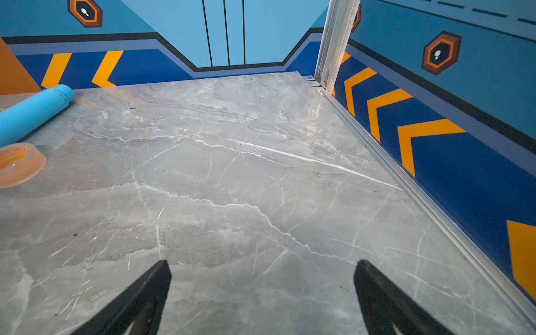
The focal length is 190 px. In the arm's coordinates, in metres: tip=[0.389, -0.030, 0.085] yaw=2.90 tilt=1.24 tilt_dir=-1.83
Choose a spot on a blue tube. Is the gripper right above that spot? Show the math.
Blue tube: at (56, 99)
Going straight down, the gripper lands at: (256, 302)
Offset right in the picture ≈ -0.311 m
Offset up in the picture ≈ 0.243 m
Picture right, in the arm's axes = (cos(yaw), sin(yaw)) = (cos(2.90), sin(2.90)) = (-0.971, 0.239)
Picture up, in the arm's axes = (-sin(yaw), cos(yaw)) = (-0.239, -0.971)
Move = offset right × picture right + offset up × picture up = -0.311 × (-0.971, 0.239) + 0.243 × (-0.239, -0.971) = (0.244, -0.310) m
New position = tip + move = (0.389, -0.030) + (0.244, -0.310) = (0.633, -0.340) m
Length of the move = √(0.244² + (-0.310)²) = 0.395 m
Lined up (within 0.02 m)? 0.395 ≥ 0.02, so no
